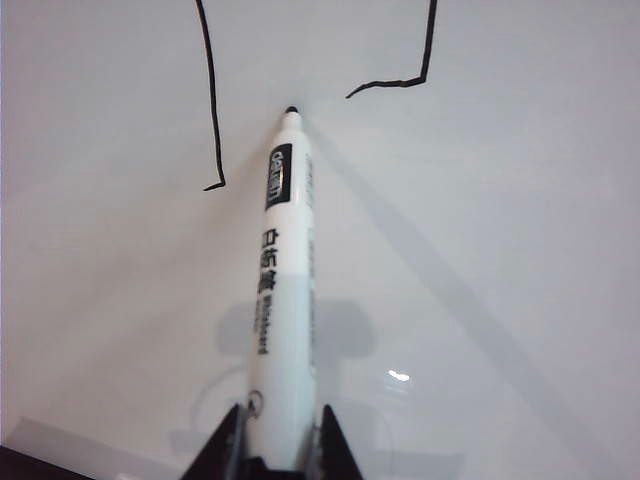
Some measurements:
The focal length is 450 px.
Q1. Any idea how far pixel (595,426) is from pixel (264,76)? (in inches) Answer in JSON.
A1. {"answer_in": 8.6}

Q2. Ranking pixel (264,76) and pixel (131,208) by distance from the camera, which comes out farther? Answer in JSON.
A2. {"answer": "pixel (131,208)"}

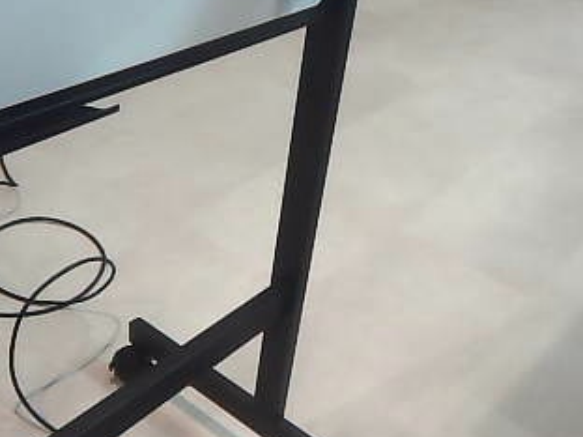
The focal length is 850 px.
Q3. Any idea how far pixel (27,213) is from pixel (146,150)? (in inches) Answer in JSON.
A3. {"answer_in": 13.0}

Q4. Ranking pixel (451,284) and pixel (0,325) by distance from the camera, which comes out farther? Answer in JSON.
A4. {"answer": "pixel (451,284)"}

